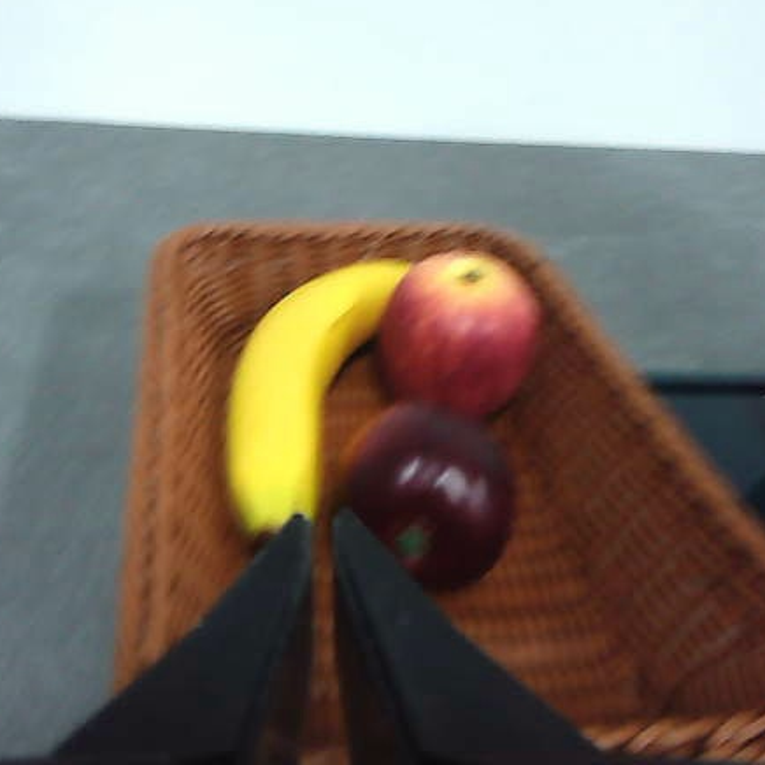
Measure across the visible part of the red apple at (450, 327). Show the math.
True size ≈ 6.7 cm
Endpoints: (387, 311), (536, 351)
Apparent size = √((536 − 387)² + (351 − 311)²) = 154 px
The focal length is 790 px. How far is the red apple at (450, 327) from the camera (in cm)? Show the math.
Distance = focal length × true size / apparent size = 790 × 6.7 / 154 = 34.4 cm
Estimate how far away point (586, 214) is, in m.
0.609
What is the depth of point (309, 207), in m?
0.581
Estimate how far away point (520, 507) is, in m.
0.324
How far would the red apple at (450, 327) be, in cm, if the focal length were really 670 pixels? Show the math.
Distance = focal length × true size / apparent size = 670 × 6.7 / 154 = 29.1 cm
